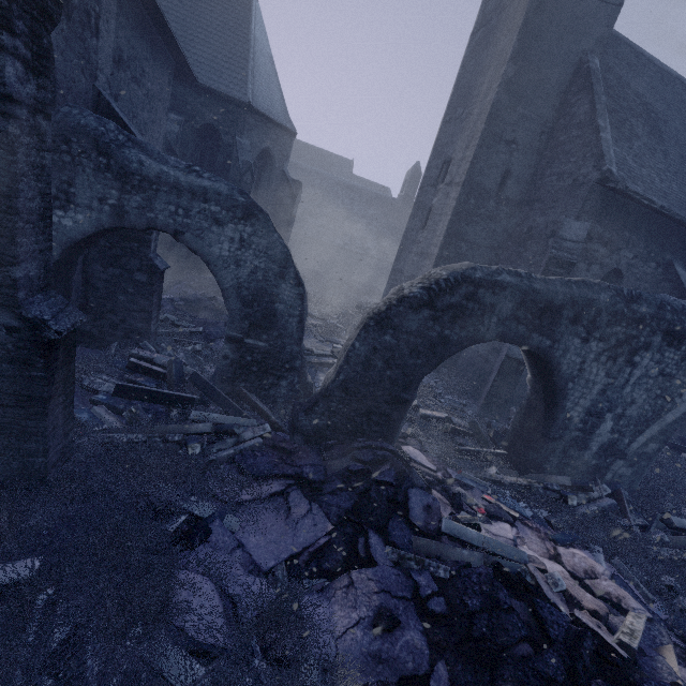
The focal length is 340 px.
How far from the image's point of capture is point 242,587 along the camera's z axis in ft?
10.8

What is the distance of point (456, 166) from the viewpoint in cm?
1166

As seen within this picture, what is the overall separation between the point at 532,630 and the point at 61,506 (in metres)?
5.33

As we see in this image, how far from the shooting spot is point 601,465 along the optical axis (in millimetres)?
7465

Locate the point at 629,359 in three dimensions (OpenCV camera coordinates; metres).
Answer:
(5.52, 0.32, 6.61)

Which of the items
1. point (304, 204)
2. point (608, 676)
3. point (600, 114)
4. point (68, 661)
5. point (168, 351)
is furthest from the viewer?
point (304, 204)

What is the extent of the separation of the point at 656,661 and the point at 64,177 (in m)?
10.0

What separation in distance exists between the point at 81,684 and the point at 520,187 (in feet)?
46.9

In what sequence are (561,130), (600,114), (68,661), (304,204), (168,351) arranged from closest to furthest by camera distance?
(68,661), (168,351), (600,114), (561,130), (304,204)

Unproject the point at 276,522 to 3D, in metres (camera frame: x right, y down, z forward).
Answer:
(-0.86, 2.30, 4.40)

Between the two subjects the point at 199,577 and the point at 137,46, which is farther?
the point at 137,46

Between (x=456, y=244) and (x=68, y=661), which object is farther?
(x=456, y=244)

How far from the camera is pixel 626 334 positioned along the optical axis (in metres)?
6.38

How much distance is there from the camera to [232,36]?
14.1 meters

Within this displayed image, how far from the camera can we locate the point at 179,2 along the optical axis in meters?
13.6

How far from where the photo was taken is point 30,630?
2719mm

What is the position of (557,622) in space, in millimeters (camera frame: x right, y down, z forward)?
(2288, 2973, 3652)

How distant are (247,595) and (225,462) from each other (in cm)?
202

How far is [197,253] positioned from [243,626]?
16.9 feet

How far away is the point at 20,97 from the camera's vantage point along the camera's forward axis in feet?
9.13

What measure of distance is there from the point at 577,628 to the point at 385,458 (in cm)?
290

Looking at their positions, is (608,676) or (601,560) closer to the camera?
(608,676)

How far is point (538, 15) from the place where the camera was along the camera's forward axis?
9914 millimetres
